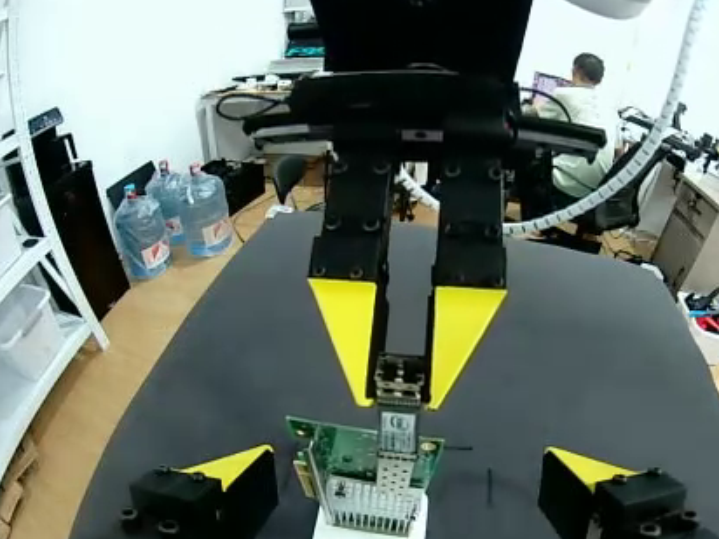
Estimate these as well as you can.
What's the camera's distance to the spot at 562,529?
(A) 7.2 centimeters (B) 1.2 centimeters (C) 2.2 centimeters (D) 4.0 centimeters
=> (A)
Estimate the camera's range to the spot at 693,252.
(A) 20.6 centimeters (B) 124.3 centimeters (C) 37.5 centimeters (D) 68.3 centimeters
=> (B)
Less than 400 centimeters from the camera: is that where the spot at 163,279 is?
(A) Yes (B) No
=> (A)
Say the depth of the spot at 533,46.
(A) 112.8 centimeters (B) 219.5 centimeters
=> (B)
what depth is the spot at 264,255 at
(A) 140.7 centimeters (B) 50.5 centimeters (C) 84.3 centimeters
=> (B)
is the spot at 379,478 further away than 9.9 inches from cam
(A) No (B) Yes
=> (A)
